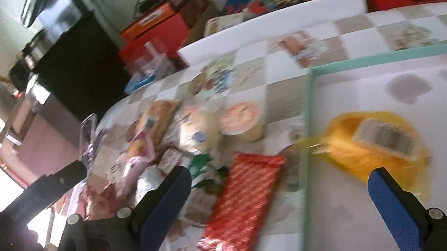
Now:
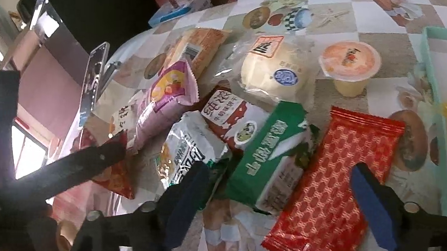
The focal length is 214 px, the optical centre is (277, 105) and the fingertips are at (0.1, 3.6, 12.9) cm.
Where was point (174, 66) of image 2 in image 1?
[139, 135]
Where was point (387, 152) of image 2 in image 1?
[269, 180]
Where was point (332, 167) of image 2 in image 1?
[233, 193]
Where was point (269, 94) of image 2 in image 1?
[192, 149]
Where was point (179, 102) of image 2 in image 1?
[143, 160]
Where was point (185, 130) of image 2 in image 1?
[146, 178]
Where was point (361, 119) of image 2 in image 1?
[252, 158]
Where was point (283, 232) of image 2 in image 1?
[206, 238]
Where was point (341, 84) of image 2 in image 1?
[238, 136]
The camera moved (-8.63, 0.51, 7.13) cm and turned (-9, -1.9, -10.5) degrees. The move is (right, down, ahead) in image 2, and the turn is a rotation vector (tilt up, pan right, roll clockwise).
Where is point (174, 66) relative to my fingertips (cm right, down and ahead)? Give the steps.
Match in image 1: (139, 135)
Lens distortion: too large to triangulate
Estimated depth: about 18.5 cm
Right of the camera: about -9.8 cm
Down from the camera: about -3.8 cm
From the fingertips = (right, down, depth) - fingertips = (-9.8, -3.8, 18.5) - (0.1, 3.6, 12.9) = (-9.9, -7.4, 5.6) cm
Would the fingertips close on that exact spot? no
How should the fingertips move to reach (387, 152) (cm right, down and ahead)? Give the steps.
Match in image 1: (269, 180)
Lens distortion: too large to triangulate
Estimated depth: about 12.9 cm
Right of the camera: about 7.5 cm
Down from the camera: about 3.2 cm
From the fingertips = (right, down, depth) - fingertips = (7.5, 3.2, 12.9) - (0.1, 3.6, 12.9) = (7.4, -0.4, 0.0) cm
Would the fingertips close on that exact spot? no
